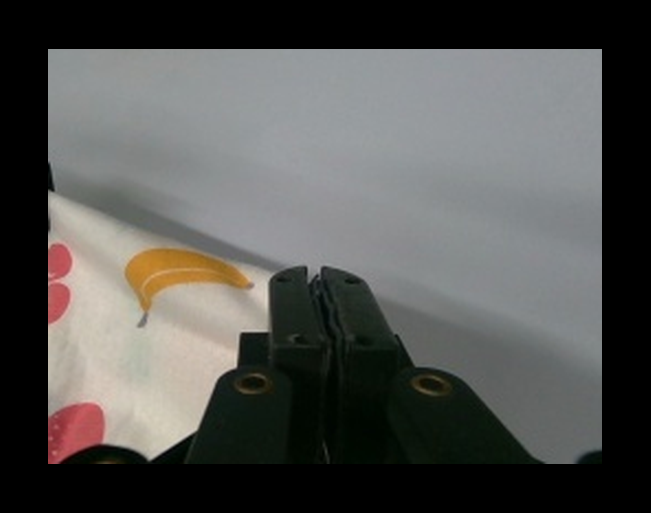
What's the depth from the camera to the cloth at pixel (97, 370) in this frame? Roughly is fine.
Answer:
Roughly 14 cm
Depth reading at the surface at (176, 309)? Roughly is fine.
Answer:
Roughly 14 cm
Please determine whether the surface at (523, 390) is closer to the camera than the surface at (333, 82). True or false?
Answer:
True
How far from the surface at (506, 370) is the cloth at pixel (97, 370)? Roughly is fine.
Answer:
Roughly 12 cm
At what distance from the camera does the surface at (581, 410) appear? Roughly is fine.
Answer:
Roughly 12 cm
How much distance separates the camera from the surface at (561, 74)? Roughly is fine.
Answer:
Roughly 18 cm
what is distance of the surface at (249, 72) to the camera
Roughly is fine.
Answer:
Roughly 25 cm
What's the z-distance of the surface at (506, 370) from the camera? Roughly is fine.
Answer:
Roughly 13 cm
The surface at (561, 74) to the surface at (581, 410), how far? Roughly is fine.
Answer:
Roughly 12 cm
